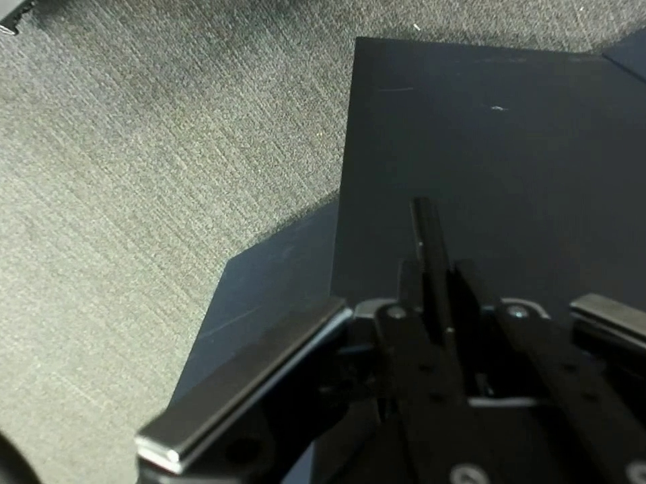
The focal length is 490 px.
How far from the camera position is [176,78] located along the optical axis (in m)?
0.80

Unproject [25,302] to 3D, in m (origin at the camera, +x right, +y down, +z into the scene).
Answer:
(-0.632, 0.129, 1.096)

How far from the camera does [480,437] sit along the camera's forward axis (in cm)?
7.7

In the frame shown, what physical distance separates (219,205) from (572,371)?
871 millimetres

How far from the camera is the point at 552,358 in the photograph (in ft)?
0.33

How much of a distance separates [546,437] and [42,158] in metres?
0.99

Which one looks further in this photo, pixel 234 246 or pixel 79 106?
pixel 234 246

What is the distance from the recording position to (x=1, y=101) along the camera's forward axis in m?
0.85

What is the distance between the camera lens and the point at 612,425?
8.0 cm

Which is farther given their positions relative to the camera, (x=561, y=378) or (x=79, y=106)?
(x=79, y=106)

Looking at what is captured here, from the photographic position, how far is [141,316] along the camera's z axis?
3.600 feet

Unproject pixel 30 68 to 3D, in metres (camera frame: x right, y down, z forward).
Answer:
(-0.462, -0.275, 0.816)

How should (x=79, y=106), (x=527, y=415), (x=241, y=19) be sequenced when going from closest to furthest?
(x=527, y=415) < (x=241, y=19) < (x=79, y=106)

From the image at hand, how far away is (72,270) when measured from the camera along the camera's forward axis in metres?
1.04

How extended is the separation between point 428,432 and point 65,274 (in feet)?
3.63

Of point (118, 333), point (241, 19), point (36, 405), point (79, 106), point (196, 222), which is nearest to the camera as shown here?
point (241, 19)

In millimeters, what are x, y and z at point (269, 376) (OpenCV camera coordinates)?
(-11, 28, 102)

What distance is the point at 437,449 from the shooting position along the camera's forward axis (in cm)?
7.7

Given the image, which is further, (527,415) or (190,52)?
(190,52)

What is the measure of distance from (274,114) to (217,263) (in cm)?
33.9

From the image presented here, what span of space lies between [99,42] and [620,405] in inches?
34.16

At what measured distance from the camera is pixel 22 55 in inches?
31.70

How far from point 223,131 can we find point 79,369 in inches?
28.59
